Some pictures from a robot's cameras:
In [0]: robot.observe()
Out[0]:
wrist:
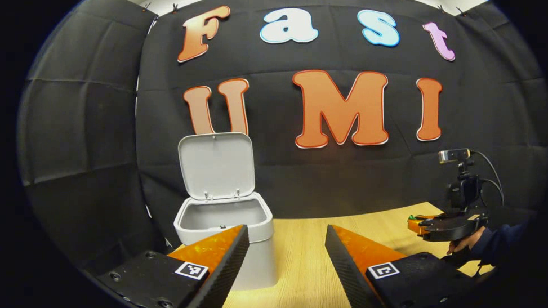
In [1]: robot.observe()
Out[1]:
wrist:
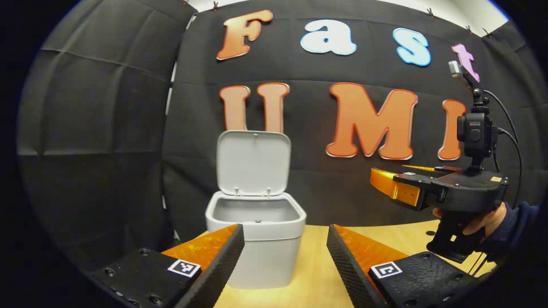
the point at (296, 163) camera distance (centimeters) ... 75
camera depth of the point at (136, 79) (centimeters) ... 57
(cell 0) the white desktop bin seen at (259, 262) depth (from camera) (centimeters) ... 36
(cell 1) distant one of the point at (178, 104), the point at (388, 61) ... point at (178, 104)
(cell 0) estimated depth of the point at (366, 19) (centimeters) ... 50
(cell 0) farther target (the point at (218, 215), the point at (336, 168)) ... point at (336, 168)
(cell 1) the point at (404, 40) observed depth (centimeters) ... 50
